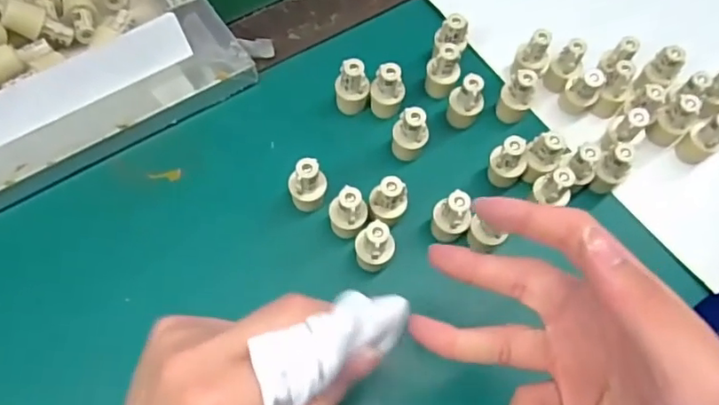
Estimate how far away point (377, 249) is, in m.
0.343
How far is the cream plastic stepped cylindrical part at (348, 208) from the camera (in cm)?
36.1
